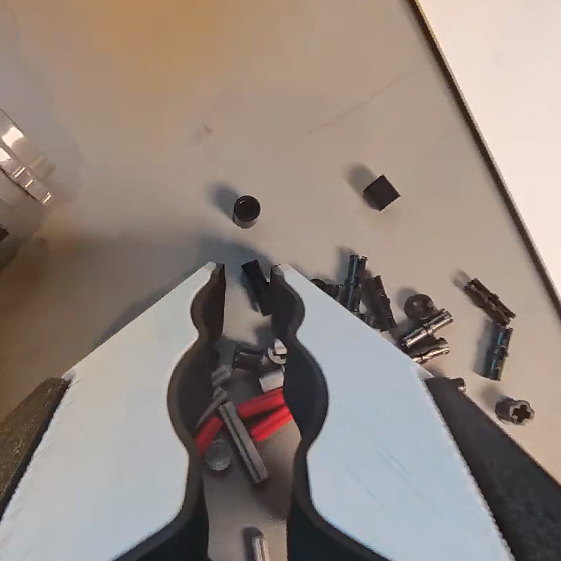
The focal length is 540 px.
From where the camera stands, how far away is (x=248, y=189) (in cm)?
16.1

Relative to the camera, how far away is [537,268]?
0.168 meters

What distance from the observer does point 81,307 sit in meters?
0.149

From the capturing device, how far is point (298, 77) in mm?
167

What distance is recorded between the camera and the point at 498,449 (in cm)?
8.1

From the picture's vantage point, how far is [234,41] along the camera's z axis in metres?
0.167

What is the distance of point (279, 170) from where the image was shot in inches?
6.40

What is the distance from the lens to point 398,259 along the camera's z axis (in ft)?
0.534
